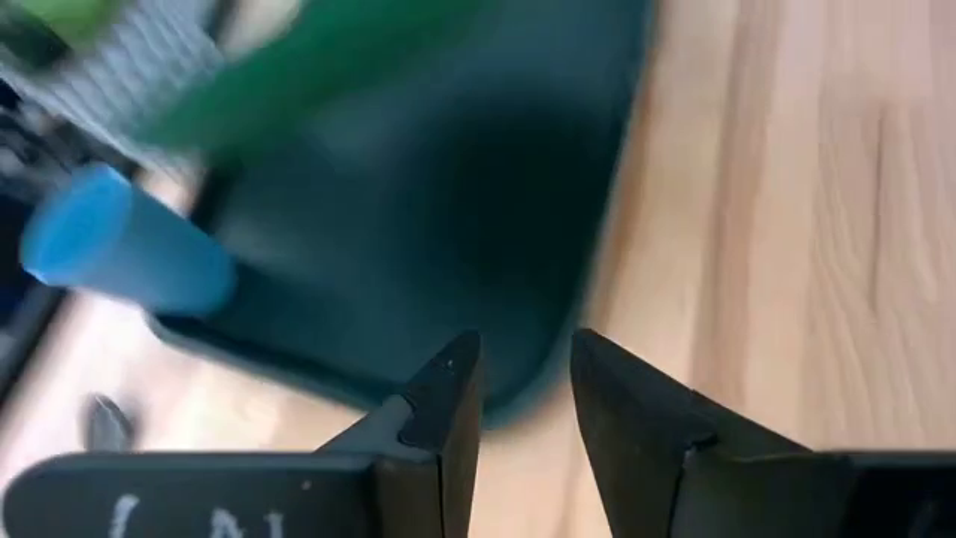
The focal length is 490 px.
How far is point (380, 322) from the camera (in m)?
0.315
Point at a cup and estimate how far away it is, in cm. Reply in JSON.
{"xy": [108, 244], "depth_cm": 28.6}
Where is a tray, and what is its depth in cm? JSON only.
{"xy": [407, 218], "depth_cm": 34.1}
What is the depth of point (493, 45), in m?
0.378
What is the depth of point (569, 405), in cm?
25.1
